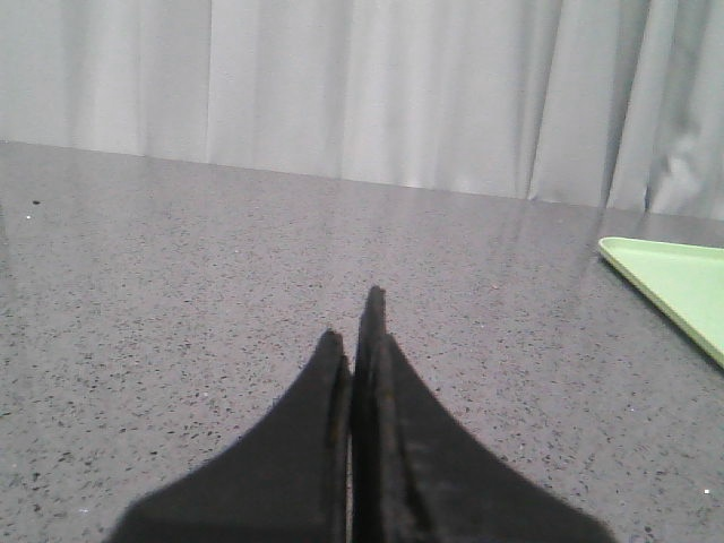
### how far between the point at (x=345, y=24) and the point at (x=595, y=106)
Use centimeters. Tell me briefly.
Straight line: 33 cm.

### the depth at the point at (x=355, y=445) (centimeters)? Tell me briefly.
It's roughly 10 cm from the lens.

### Along the viewing direction, how far away is the point at (x=144, y=272) (centimeters)? Tell me briefly.
40 cm, roughly.

### How distant is the point at (x=355, y=445) from the point at (x=144, y=272) (centimeters)? Tell me briefly.
Estimated: 34 cm.

